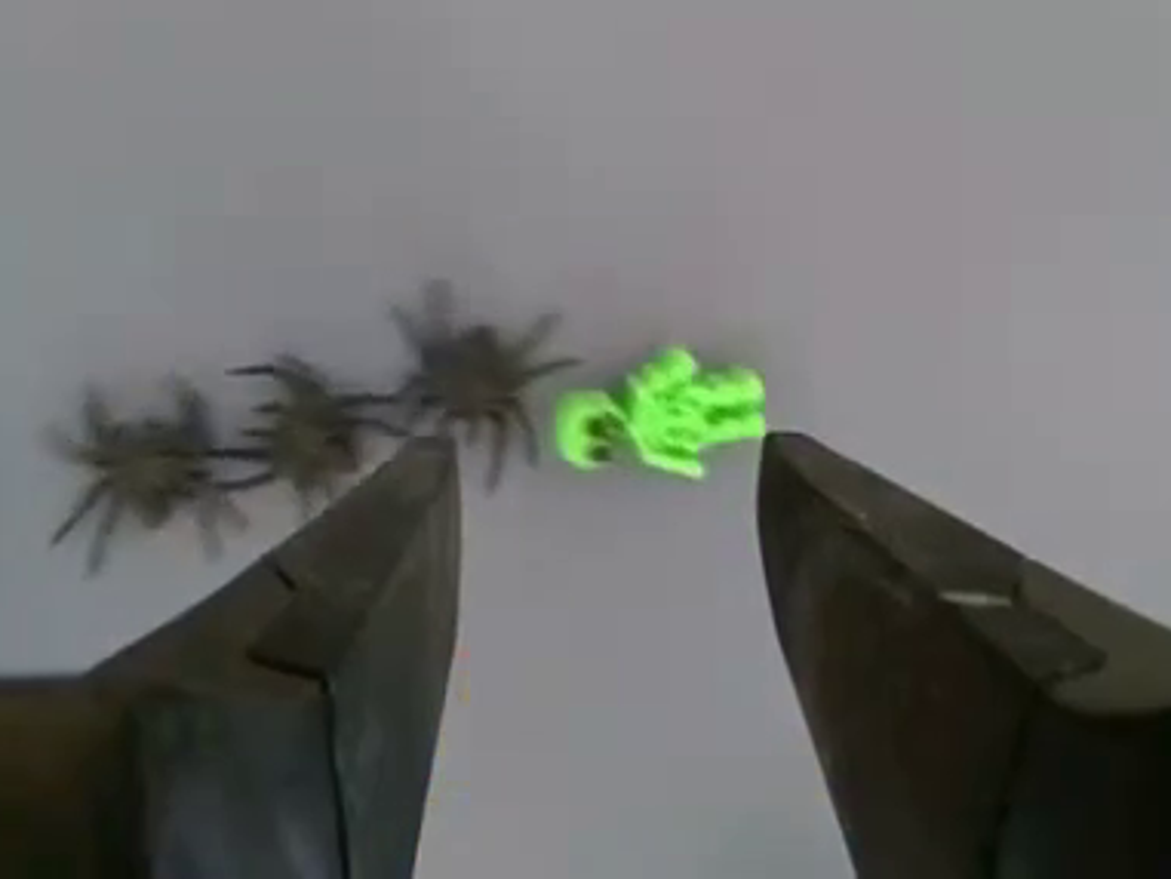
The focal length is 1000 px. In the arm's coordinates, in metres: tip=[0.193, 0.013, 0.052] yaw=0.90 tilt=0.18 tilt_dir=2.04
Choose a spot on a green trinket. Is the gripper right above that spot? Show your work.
Green trinket: pixel (665, 416)
Where the gripper would land: (553, 366)
Error right in the picture ≈ 0.018 m
Error up in the picture ≈ -0.007 m
Picture right, in the arm's axes = (cos(yaw), sin(yaw)) = (cos(0.90), sin(0.90)) = (0.622, 0.783)
Picture up, in the arm's axes = (-sin(yaw), cos(yaw)) = (-0.783, 0.622)
Move = error right × picture right + error up × picture up = 0.018 × (0.622, 0.783) + (-0.007) × (-0.783, 0.622) = (0.017, 0.010) m
New position = tip + move = (0.193, 0.013) + (0.017, 0.010) = (0.210, 0.023) m
Distance to move = √(0.017² + 0.010²) = 0.01972 m
Lined up (within 0.02 m)? 0.01972 < 0.02, so yes
